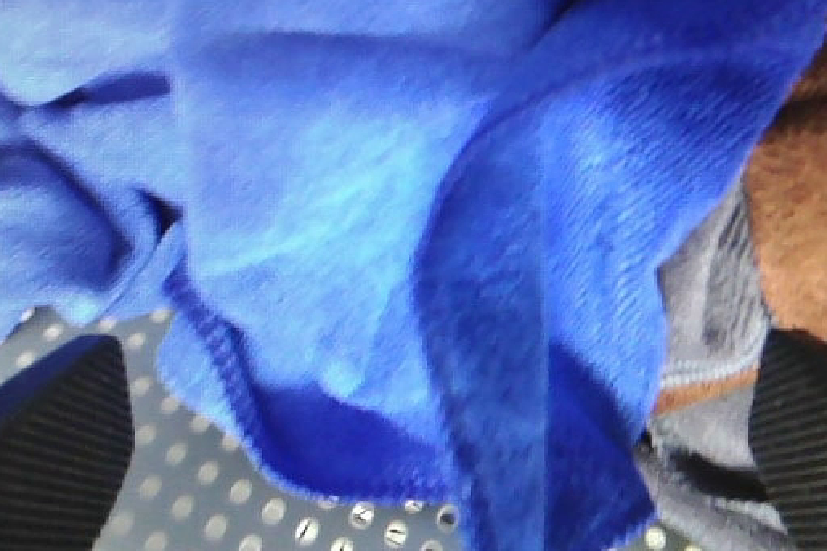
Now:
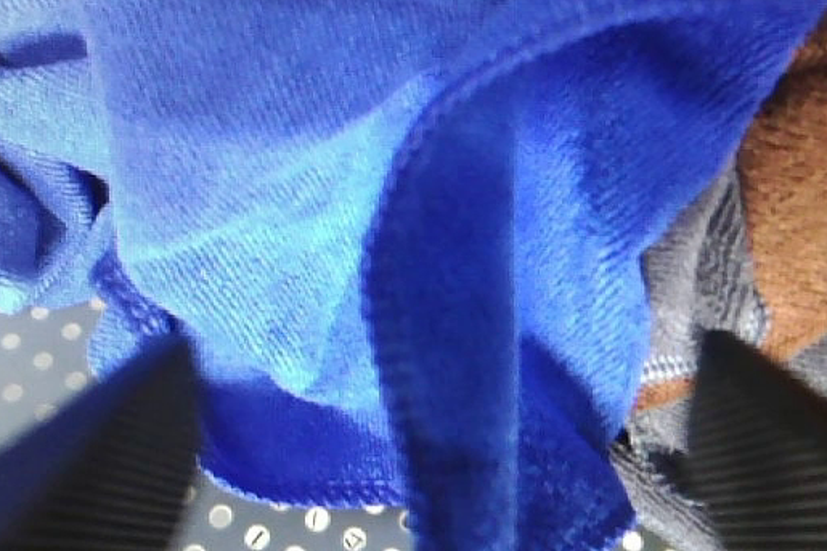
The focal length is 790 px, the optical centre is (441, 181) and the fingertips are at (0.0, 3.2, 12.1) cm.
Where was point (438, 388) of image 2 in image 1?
[478, 382]
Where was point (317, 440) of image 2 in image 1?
[360, 441]
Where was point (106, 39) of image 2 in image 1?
[192, 85]
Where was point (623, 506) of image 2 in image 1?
[645, 500]
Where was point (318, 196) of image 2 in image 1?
[364, 217]
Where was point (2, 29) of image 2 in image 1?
[95, 71]
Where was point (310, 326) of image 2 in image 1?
[356, 335]
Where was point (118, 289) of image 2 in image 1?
[187, 302]
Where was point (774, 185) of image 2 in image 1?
[777, 205]
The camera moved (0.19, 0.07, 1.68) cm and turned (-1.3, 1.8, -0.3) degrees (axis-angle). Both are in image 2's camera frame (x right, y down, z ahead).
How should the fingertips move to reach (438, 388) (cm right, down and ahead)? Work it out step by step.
Match in image 1: (478, 382)
Lens distortion: small
Corrected for the turn = (478, 382) rotated by (1.3, -1.8, 0.3) degrees = (452, 363)
Disparity in y = 363 − 388 = -25 px
Pixels from centre = 363 − 181 = 182 px
Depth = (focal length × move down − pixels from centre × move ahead) / disparity = (790 × 0.07 − 182 × 1.68) / (-25) = (55.3 − 305.76) / (-25) = -250.46 / (-25) = 10.0 cm
Right of the camera = (x − centre x) × depth / focal length = (438 − 441) × 10.0 / 790 = 0.0 cm
Down from the camera = (y − centre y) × depth / focal length = (388 − 181) × 10.0 / 790 = 2.6 cm
From the fingertips = (right, down, depth) − fingertips = (0.0, 2.6, 10.0) − (0.0, 3.2, 12.1) = (0.0, -0.6, -2.1) cm
Is that point where the fingertips would close? maybe
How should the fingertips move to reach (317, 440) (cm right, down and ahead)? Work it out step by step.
Match in image 1: (360, 441)
Lens distortion: small
Corrected for the turn = (360, 441) rotated by (1.3, -1.8, 0.3) degrees = (334, 422)
Disparity in y = 422 − 440 = -18 px
Pixels from centre = 422 − 181 = 241 px
Depth = (focal length × move down − pixels from centre × move ahead) / disparity = (790 × 0.07 − 241 × 1.68) / (-18) = (55.3 − 404.88) / (-18) = -349.58 / (-18) = 19.4 cm
Right of the camera = (x − centre x) × depth / focal length = (317 − 441) × 19.4 / 790 = -3.0 cm
Down from the camera = (y − centre y) × depth / focal length = (440 − 181) × 19.4 / 790 = 6.4 cm
From the fingertips = (right, down, depth) − fingertips = (-3.0, 6.4, 19.4) − (0.0, 3.2, 12.1) = (-3.0, 3.2, 7.3) cm
Is that point where the fingertips would close? no
